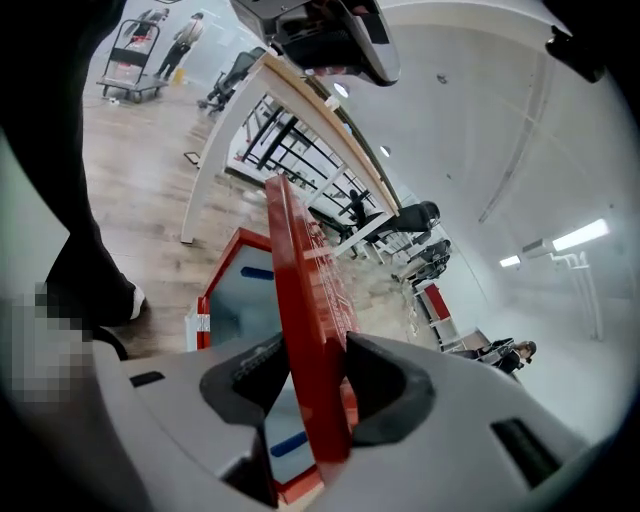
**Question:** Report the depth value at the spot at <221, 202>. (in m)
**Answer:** 0.865 metres

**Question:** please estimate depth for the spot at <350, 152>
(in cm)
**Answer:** 50.4 centimetres

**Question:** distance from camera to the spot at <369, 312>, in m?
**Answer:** 1.496 metres

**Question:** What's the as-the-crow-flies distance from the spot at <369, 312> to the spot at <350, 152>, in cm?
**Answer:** 145.1 centimetres

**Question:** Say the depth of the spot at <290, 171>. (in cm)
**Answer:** 138.7 centimetres

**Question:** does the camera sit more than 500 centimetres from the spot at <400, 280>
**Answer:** Nope

